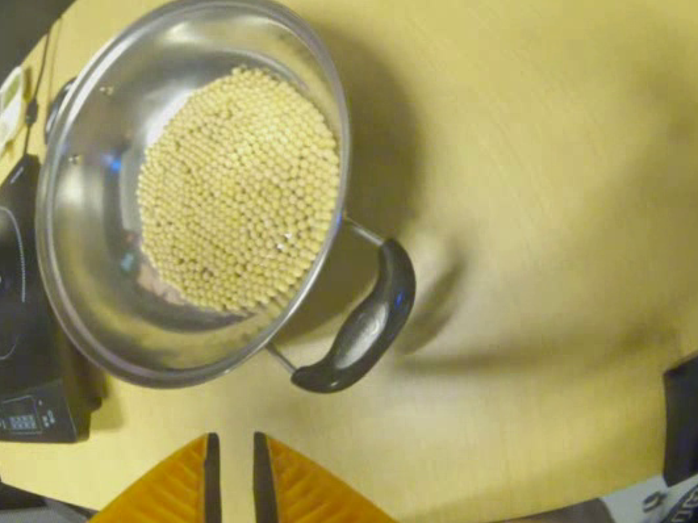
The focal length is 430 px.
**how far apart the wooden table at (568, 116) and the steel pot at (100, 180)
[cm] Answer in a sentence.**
In the real scene, the wooden table at (568, 116) and the steel pot at (100, 180) are separated by 34 cm, point to point.

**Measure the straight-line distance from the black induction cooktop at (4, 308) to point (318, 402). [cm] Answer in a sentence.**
The segment joining the black induction cooktop at (4, 308) and point (318, 402) has a length of 38 cm.

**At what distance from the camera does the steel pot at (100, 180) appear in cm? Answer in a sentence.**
The z-distance from the camera to the steel pot at (100, 180) is 29 cm.

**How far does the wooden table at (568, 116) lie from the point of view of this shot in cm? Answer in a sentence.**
The scene depth at the wooden table at (568, 116) is 20 cm.

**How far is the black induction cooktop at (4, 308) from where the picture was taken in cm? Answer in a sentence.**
The black induction cooktop at (4, 308) lies at roughly 36 cm from the camera.

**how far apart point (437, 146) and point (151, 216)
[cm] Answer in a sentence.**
A straight line from point (437, 146) to point (151, 216) would be 22 cm long.

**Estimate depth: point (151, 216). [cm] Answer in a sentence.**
In camera coordinates, point (151, 216) has a depth of 30 cm.

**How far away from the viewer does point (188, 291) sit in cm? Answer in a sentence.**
The scene depth at point (188, 291) is 28 cm.

